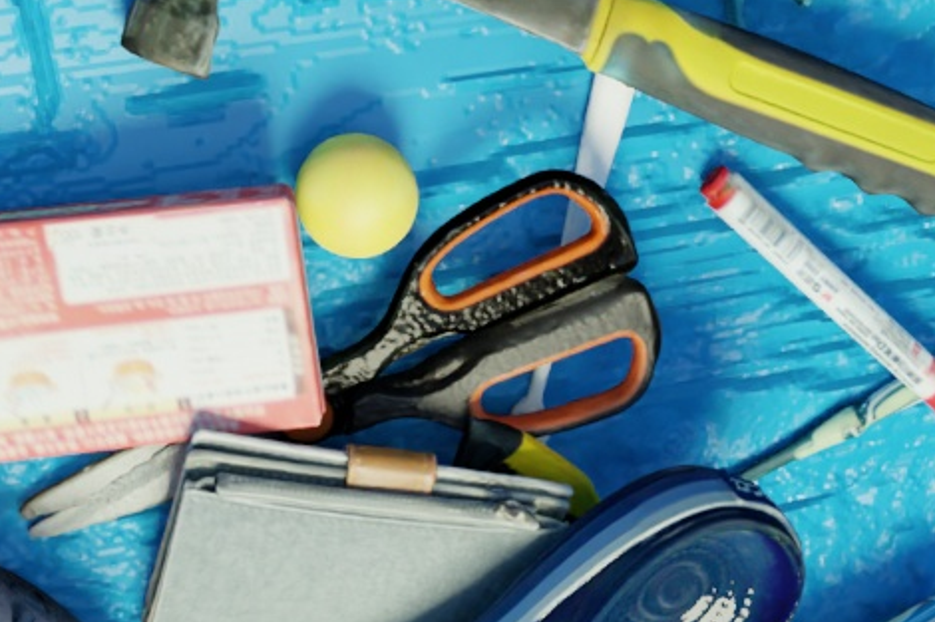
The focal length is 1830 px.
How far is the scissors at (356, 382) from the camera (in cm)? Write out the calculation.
Edges: (41, 536), (587, 177)
Actual span across the view ≈ 22.0 cm
Apparent span = √((587 − 41)² + (536 − 177)²) = 653 px
Distance = focal length × actual span / apparent span = 1830 × 22.0 / 653 = 61.7 cm
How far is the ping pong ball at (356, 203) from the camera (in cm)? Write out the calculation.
Edges: (356, 132), (356, 259)
Actual span across the view ≈ 4.2 cm
Apparent span = 259 − 132 = 127 px
Distance = focal length × actual span / apparent span = 1830 × 4.2 / 127 = 60.5 cm
